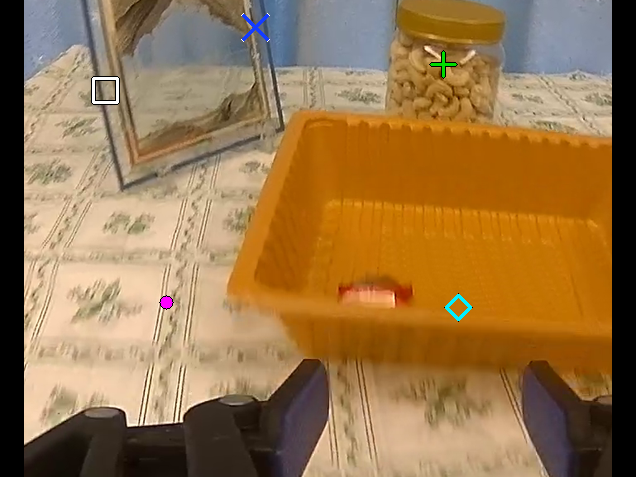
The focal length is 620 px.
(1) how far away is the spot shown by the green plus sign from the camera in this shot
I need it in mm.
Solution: approx. 482 mm
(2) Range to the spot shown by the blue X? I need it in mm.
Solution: approx. 537 mm
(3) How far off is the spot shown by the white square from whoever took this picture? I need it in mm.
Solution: approx. 452 mm
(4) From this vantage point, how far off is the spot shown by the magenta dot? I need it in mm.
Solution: approx. 388 mm
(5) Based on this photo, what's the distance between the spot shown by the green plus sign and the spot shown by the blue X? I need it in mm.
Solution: approx. 176 mm
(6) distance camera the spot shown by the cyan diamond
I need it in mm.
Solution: approx. 386 mm
